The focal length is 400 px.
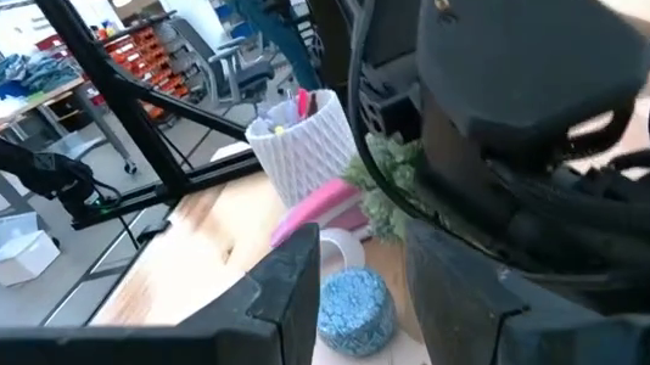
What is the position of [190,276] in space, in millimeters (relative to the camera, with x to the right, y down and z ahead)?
(-172, 121, 512)

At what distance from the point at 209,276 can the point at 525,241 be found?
419 millimetres

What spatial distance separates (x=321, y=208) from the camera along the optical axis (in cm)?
38.9

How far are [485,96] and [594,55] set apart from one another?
0.033m

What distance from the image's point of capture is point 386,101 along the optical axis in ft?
0.642

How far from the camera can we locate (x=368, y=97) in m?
0.206

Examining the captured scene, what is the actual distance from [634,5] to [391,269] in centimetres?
69.2

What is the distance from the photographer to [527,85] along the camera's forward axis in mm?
115

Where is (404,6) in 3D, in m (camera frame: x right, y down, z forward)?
(0.047, -0.103, 0.229)

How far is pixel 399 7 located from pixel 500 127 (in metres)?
0.144

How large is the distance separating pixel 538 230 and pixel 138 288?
0.531 meters

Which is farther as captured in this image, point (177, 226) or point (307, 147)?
point (177, 226)

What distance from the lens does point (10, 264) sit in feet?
8.796

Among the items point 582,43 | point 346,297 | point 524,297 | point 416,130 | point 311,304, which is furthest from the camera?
point 346,297

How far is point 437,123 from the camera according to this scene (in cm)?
15.0

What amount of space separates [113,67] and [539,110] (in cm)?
68.2

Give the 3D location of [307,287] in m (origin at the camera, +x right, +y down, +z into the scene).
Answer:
(-0.003, 0.021, 0.080)

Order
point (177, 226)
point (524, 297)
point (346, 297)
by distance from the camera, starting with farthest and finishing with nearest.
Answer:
point (177, 226) → point (346, 297) → point (524, 297)

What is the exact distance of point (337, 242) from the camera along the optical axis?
1.194ft

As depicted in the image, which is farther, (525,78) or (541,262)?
(541,262)

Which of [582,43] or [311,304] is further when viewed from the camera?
[582,43]

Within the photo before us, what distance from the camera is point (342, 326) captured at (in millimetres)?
276

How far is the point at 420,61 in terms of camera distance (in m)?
0.134
